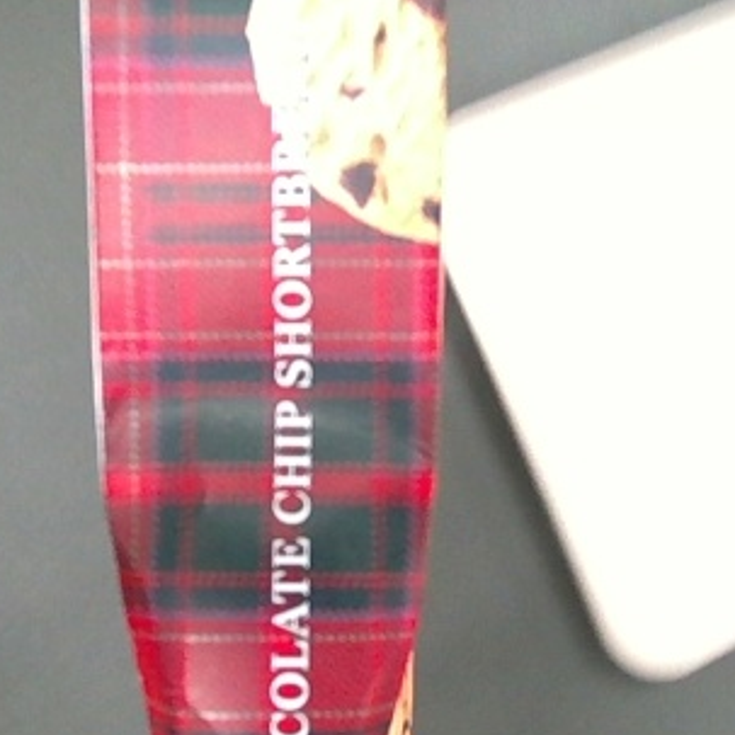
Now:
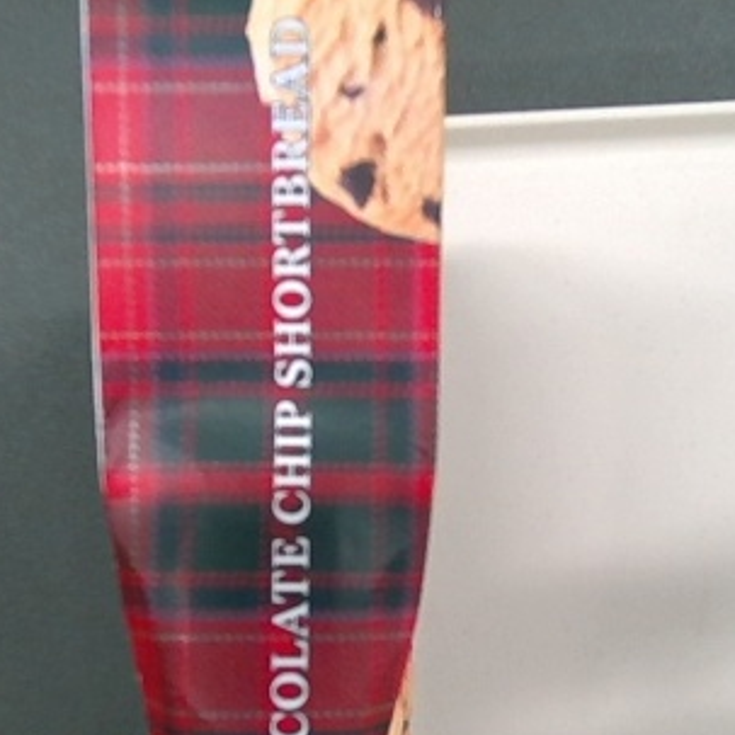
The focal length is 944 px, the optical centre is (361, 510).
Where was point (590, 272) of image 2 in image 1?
[654, 112]
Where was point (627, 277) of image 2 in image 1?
[674, 107]
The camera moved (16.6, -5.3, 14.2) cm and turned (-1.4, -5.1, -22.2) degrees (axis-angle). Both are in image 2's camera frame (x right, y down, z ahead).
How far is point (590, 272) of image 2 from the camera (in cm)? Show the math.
In image 1: (654, 112)
Lens distortion: small
With the camera's turn undone = (654, 112) rotated by (1.4, 5.1, 22.2) degrees = (892, 233)
Shift in x = 892 - 590 = 302 px
Pixels from centre = 892 - 361 = 531 px
Depth = (focal length × move right - pixels from centre × move ahead) / shift = (944 × 16.6 - 531 × 14.2) / 302 = (15670.4 - 7540.2) / 302 = 8130.2 / 302 = 26.9 cm
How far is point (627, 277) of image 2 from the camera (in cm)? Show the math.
In image 1: (674, 107)
Lens distortion: small
With the camera's turn undone = (674, 107) rotated by (1.4, 5.1, 22.2) degrees = (914, 236)
Shift in x = 914 - 627 = 287 px
Pixels from centre = 914 - 361 = 553 px
Depth = (focal length × move right - pixels from centre × move ahead) / shift = (944 × 16.6 - 553 × 14.2) / 287 = (15670.4 - 7852.6) / 287 = 7817.8 / 287 = 27.2 cm
